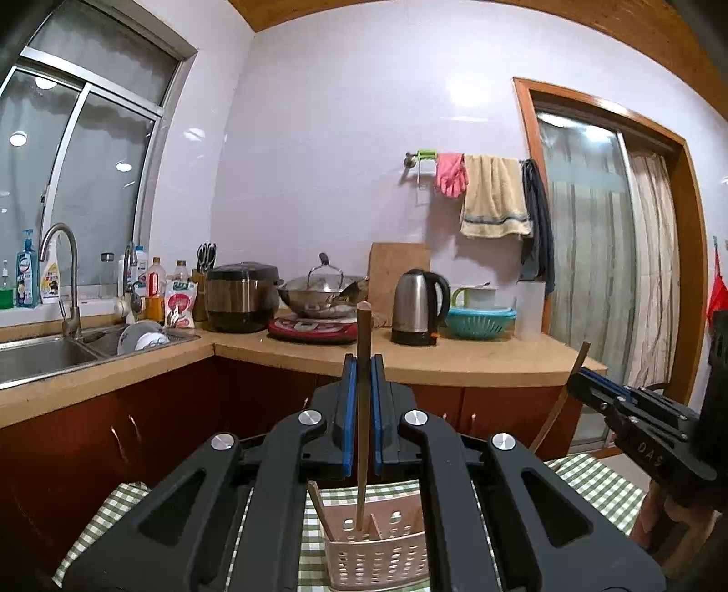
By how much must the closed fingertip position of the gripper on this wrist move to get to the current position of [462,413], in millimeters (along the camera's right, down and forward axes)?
(243, 258, 484)

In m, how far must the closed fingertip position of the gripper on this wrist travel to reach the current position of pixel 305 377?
0.615

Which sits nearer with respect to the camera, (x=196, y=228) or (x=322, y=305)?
(x=322, y=305)

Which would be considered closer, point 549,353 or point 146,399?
point 146,399

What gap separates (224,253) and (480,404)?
4.639 ft

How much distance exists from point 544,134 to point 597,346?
4.256 ft

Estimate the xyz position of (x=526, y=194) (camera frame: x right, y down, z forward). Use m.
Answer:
(0.680, -0.419, 0.982)

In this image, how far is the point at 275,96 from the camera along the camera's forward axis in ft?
4.282

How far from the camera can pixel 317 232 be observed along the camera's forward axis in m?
1.273

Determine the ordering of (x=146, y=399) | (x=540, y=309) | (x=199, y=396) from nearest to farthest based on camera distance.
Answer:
1. (x=146, y=399)
2. (x=199, y=396)
3. (x=540, y=309)

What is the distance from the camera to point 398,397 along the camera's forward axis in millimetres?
89

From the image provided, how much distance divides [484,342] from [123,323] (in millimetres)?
1357

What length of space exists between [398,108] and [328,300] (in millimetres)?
1019

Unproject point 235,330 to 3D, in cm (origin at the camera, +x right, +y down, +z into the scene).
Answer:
(-44.5, 12.5, 88.8)

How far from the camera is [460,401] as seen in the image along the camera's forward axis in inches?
24.30

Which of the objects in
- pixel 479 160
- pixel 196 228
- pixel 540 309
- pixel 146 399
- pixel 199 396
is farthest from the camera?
pixel 196 228

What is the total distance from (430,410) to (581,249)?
1345 millimetres

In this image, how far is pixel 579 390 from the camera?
0.149 meters

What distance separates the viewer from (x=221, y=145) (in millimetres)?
1392

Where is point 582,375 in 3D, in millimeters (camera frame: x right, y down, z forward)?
(157, 59, 150)

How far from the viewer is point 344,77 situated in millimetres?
1206

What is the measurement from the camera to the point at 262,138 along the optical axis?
4.362 ft

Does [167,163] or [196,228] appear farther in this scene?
[196,228]

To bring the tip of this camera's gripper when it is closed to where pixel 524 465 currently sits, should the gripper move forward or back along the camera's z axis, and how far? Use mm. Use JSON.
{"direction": "back", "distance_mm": 80}

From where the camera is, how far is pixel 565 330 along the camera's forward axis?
1264 millimetres

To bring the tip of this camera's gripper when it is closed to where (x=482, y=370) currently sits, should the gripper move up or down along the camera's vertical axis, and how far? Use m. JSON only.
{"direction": "down", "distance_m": 0.143}

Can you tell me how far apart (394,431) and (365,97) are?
5.039 ft
